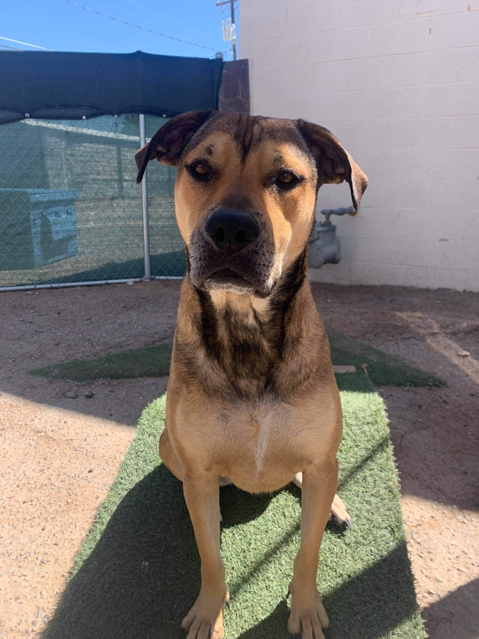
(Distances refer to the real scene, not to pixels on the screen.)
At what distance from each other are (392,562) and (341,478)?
60 centimetres

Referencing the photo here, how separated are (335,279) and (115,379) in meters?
3.99

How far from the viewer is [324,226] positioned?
6.07m

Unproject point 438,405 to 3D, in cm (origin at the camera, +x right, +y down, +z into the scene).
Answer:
(160, 69, 358)

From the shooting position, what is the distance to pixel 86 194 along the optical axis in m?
6.55

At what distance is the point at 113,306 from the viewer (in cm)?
596

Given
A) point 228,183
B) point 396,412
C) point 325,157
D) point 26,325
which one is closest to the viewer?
point 228,183

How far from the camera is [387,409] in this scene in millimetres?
3525

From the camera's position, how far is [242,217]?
1542 mm

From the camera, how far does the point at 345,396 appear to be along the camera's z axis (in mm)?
3449

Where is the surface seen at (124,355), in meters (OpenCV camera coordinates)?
(-1.15, 0.36, 4.46)

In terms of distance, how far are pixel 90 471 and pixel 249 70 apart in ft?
19.4

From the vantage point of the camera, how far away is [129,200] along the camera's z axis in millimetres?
6770

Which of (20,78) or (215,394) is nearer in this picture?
(215,394)

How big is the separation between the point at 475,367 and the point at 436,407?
0.92 meters

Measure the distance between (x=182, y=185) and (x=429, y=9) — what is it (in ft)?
17.9

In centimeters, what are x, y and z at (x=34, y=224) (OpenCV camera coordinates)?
(-293, -136, 636)

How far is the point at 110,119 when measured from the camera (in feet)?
20.8

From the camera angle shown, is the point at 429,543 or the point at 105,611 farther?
the point at 429,543

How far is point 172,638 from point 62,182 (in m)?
6.05

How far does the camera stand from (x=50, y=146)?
6258 millimetres

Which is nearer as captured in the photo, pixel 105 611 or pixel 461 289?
pixel 105 611

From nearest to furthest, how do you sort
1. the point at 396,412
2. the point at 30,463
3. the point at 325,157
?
the point at 325,157, the point at 30,463, the point at 396,412
